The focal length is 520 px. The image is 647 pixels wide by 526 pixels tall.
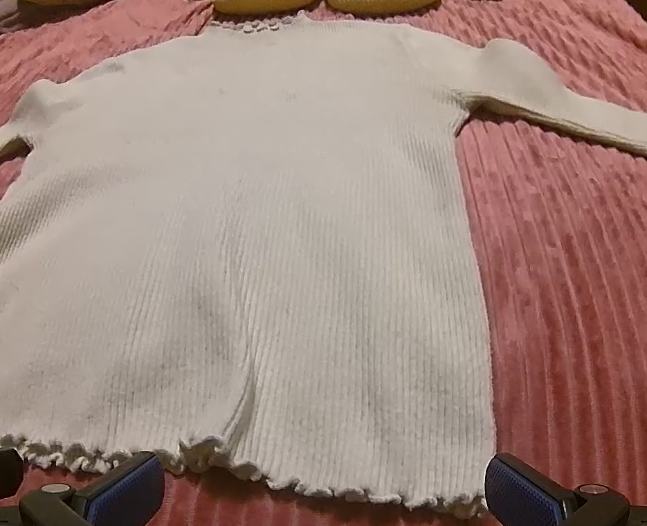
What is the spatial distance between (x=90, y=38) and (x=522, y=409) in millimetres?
779

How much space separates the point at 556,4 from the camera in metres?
0.65

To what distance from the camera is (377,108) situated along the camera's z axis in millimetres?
420

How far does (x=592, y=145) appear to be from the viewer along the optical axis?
37.9 cm

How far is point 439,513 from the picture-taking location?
20.4cm

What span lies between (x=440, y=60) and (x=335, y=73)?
10.6 cm

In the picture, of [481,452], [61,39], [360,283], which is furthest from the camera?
[61,39]

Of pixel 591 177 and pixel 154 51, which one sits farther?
pixel 154 51

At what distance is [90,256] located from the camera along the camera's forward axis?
0.31 m

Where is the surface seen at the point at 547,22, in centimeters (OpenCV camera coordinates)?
(28.8, -32.4, 57.9)

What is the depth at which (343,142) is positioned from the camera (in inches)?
15.14

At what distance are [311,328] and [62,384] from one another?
14.3 cm

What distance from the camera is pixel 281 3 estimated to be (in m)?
0.63

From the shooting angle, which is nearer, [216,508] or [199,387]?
[216,508]

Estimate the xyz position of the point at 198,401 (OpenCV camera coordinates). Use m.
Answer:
(-0.062, 0.067, 0.243)

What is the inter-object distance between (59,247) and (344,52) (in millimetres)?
345

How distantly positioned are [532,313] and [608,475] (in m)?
0.10

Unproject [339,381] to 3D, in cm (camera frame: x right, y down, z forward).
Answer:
(0.8, 5.7, 24.6)

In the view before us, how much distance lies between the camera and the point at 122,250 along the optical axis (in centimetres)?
31.4

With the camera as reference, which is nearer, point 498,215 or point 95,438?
point 95,438

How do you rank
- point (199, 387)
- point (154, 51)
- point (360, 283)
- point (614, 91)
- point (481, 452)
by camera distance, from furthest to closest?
point (154, 51) → point (614, 91) → point (360, 283) → point (199, 387) → point (481, 452)

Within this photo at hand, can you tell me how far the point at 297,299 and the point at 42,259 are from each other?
18.2 centimetres

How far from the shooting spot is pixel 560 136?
390 mm
